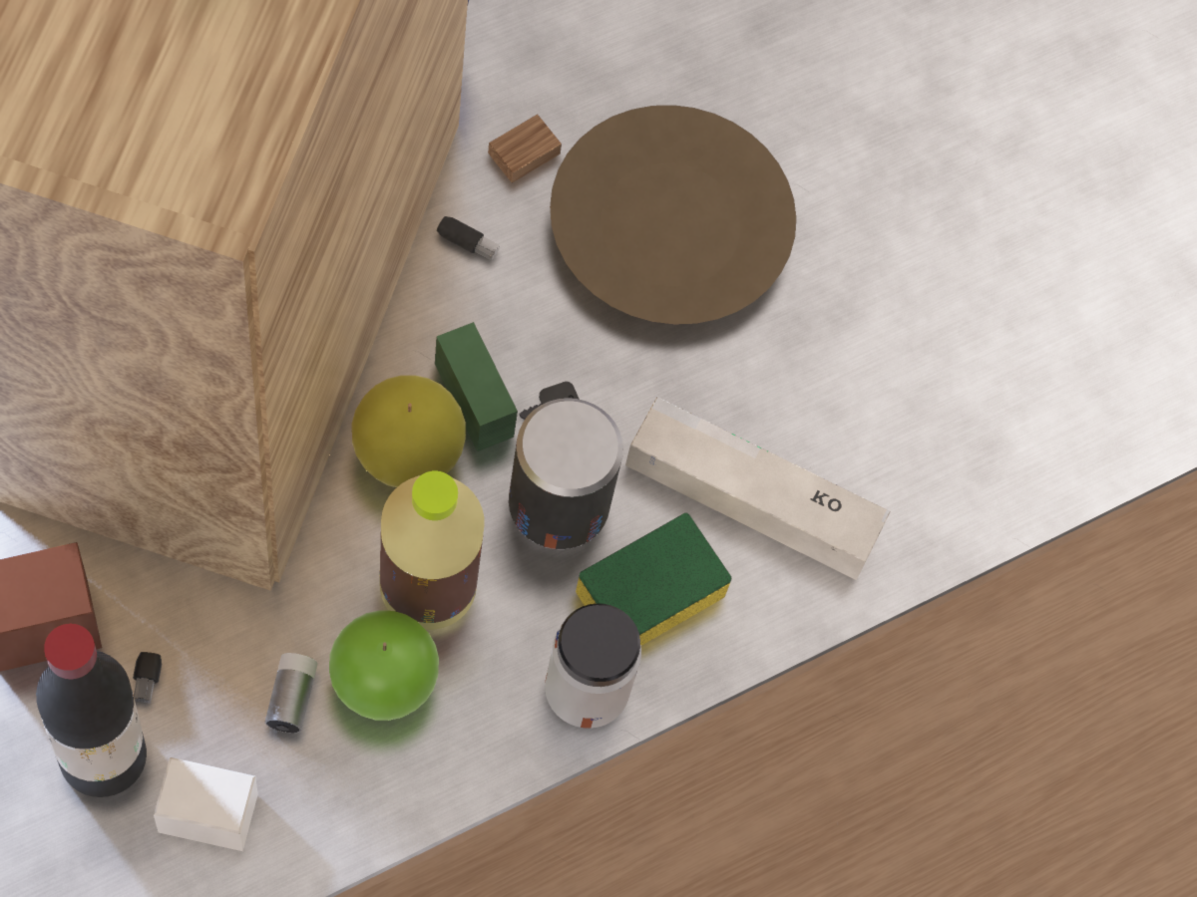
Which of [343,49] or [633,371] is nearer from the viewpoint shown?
[343,49]

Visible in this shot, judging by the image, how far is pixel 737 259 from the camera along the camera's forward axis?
1.990 meters

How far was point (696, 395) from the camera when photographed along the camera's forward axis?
1949mm

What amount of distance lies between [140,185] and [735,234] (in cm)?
69.2

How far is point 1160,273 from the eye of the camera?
2.023 m

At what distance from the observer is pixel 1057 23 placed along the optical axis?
2106mm

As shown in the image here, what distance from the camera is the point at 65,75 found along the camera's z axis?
1426mm

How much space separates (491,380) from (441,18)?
0.271 metres

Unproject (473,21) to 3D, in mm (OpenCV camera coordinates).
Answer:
(-98, -336, 2059)

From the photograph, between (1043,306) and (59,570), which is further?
(1043,306)

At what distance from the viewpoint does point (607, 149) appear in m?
2.008

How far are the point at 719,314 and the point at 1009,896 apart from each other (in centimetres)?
79.4

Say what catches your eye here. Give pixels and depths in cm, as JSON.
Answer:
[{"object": "plug", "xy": [146, 675], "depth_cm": 181.6}, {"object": "bottle", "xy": [90, 715], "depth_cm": 164.9}]

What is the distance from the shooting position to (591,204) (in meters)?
1.995

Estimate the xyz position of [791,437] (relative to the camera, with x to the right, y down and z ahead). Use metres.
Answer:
(0.143, -0.009, 1.942)

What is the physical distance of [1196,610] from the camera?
260.1 cm

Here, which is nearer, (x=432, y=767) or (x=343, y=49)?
(x=343, y=49)

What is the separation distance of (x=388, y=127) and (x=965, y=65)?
0.584 m
